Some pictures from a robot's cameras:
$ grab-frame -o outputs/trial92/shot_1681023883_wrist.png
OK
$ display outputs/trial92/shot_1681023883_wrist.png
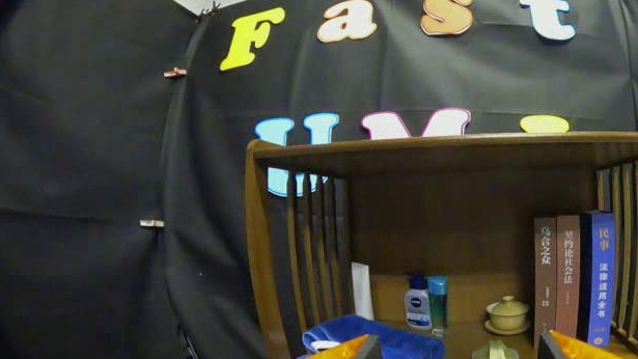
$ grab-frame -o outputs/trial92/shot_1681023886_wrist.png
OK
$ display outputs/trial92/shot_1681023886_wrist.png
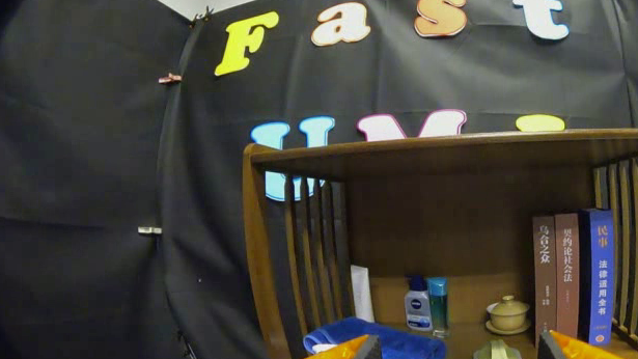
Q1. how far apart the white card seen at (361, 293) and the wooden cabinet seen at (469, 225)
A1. 267 mm

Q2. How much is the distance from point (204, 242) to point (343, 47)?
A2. 936 mm

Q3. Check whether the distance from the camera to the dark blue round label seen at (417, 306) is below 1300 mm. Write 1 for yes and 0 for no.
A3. 1

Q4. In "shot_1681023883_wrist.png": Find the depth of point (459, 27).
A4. 968 mm

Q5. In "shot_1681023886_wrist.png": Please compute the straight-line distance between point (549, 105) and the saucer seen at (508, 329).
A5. 779 mm

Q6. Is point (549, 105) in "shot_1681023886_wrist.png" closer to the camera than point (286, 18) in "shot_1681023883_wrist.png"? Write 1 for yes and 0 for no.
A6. 1

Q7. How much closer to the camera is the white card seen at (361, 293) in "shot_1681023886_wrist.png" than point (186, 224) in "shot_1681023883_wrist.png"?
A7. 652 mm

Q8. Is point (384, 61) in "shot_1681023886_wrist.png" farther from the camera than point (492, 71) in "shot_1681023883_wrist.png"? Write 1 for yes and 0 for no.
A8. 1

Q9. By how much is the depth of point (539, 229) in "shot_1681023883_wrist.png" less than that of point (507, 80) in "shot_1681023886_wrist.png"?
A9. 469 mm

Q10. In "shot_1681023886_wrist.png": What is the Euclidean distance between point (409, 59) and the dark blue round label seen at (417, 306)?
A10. 850 mm

